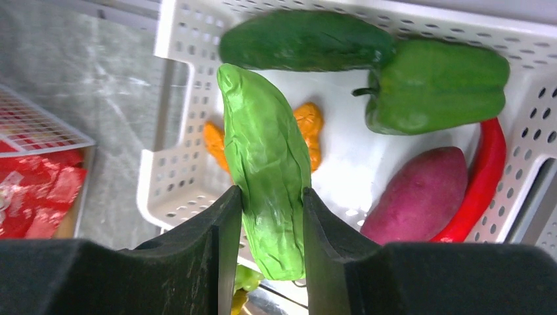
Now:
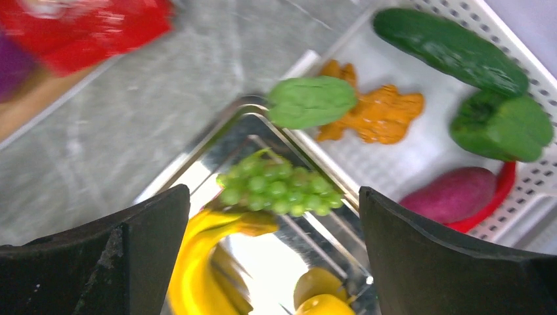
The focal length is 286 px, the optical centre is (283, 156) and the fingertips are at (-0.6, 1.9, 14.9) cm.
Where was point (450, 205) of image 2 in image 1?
[401, 228]
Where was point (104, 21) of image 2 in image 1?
[38, 194]
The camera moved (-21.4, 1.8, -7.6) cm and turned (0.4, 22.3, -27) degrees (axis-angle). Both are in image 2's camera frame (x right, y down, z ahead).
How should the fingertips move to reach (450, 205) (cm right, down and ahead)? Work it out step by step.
In image 1: (401, 228)
Lens distortion: small
Without the rotation = (401, 228) rotated by (-0.4, -22.3, 27) degrees = (245, 244)
Shift in x = 245 − 450 = -205 px
Pixels from centre = 245 − 283 = -38 px
Depth = (focal length × move right − pixels from centre × move ahead) ÷ shift = (286 × (-21.4) − (-38) × (-7.6)) ÷ (-205) = (-6120.4 − 288.8) ÷ (-205) = -6409.2 ÷ (-205) = 31.3 cm
Right of the camera ≈ 18.4 cm
Down from the camera ≈ 5.5 cm
Offset = (right, down, depth) − fingertips = (18.4, 5.5, 31.3) − (-0.6, 1.9, 14.9) = (19.0, 3.6, 16.4) cm
Would closing now pinch that exact spot? no
